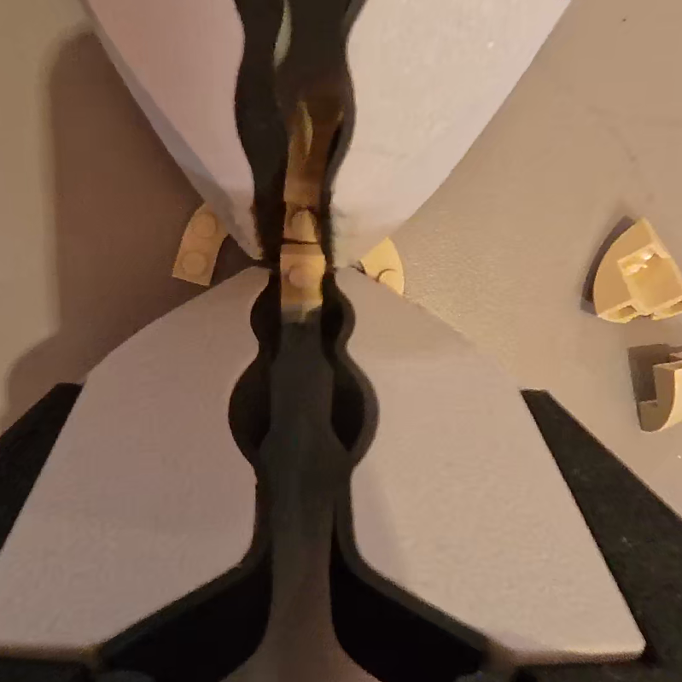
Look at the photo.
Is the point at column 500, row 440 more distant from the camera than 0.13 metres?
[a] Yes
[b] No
[b]
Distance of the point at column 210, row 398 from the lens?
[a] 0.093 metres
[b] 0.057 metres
[a]
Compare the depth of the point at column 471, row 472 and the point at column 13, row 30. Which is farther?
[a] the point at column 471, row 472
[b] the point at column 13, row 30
[b]
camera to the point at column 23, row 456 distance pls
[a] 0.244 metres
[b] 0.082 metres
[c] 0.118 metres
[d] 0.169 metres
[b]
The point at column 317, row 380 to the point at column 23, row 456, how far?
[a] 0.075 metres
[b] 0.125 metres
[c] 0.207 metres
[a]
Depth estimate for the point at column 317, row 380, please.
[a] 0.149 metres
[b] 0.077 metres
[a]
